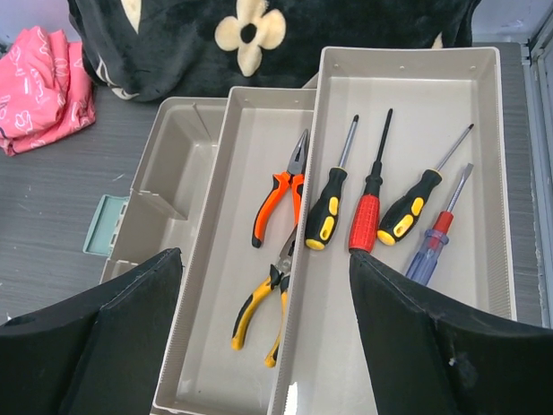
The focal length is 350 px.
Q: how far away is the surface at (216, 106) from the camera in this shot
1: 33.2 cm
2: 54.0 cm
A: 2: 54.0 cm
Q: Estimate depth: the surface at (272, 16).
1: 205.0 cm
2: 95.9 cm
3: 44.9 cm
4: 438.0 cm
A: 3: 44.9 cm
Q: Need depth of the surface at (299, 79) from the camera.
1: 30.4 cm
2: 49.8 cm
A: 2: 49.8 cm
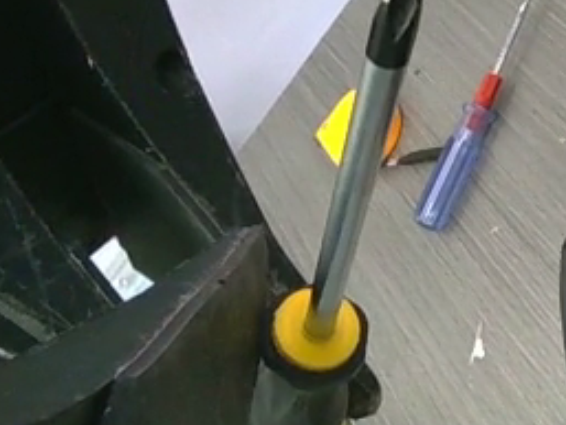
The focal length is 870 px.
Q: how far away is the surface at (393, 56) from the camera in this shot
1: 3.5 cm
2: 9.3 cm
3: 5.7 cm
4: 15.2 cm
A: 2: 9.3 cm
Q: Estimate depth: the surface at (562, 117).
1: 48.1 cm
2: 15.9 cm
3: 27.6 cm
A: 1: 48.1 cm
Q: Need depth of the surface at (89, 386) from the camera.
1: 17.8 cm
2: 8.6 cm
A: 2: 8.6 cm
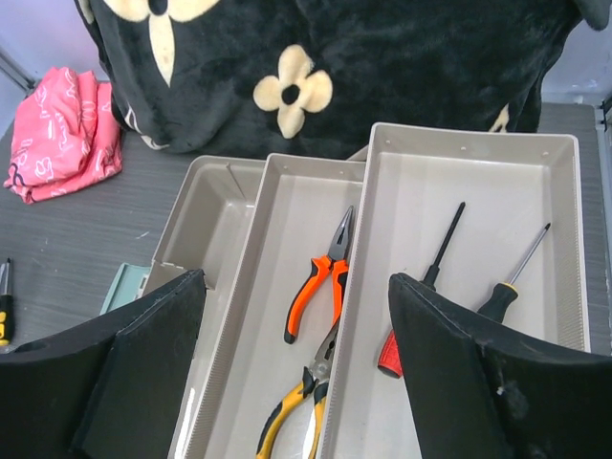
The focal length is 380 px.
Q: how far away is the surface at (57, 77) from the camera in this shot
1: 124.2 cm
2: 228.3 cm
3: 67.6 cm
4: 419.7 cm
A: 3: 67.6 cm
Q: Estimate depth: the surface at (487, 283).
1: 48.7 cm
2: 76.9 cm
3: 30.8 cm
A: 3: 30.8 cm
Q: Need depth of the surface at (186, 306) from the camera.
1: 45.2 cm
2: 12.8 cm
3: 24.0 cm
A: 2: 12.8 cm
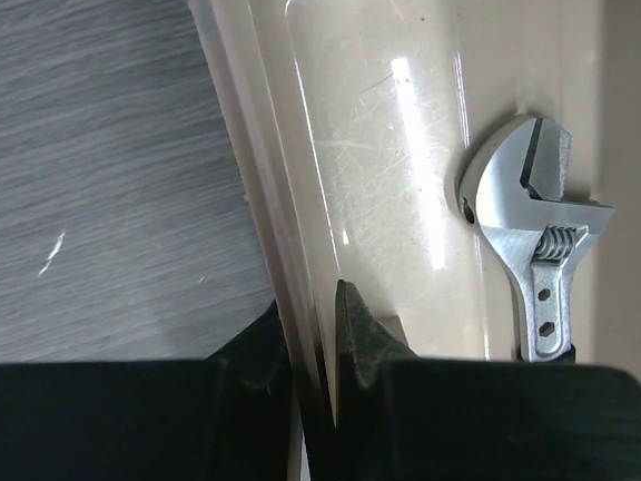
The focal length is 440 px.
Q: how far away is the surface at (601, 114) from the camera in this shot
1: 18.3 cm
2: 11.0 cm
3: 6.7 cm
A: 1: 18.3 cm
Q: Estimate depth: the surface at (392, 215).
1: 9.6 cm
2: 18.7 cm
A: 2: 18.7 cm
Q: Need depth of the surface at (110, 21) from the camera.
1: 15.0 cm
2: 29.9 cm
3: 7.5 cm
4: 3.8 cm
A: 1: 15.0 cm
